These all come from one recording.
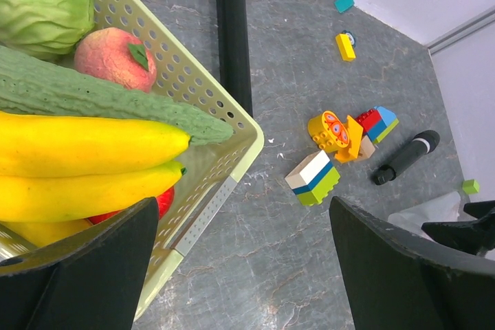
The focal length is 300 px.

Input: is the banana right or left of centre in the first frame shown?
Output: left
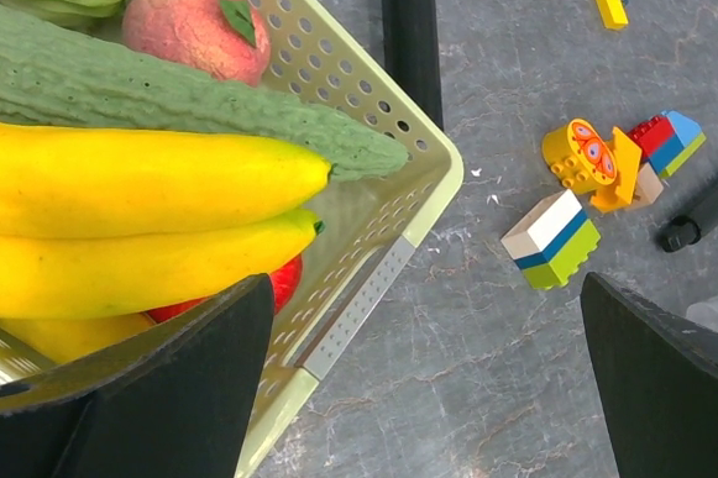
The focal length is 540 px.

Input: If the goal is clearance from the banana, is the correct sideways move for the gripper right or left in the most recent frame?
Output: right
